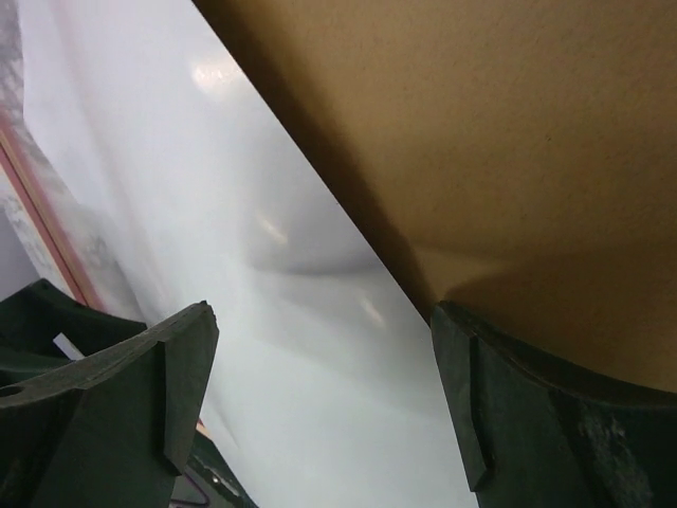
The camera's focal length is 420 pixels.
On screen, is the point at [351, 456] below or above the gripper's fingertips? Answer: Below
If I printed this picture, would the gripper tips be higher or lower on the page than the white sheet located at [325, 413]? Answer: Higher
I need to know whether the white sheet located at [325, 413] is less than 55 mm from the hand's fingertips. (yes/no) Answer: No
